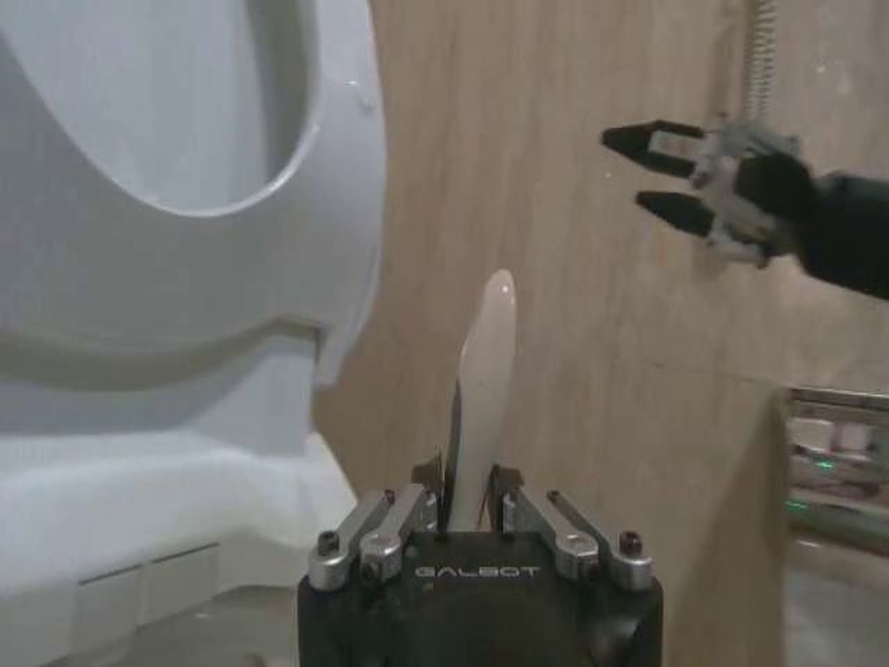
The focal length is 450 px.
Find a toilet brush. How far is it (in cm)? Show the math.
Location: (475, 402)
Opposite edges: (455, 397), (506, 405)
Size in the image = √((506 - 455)² + (405 - 397)²) = 52 px
Real size ≈ 2.0 cm
Depth = focal length · real size / size in the image = 450 · 2.0 / 52 = 17.3 cm
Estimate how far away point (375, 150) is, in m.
0.38
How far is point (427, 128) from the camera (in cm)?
73.5
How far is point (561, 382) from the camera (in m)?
0.60
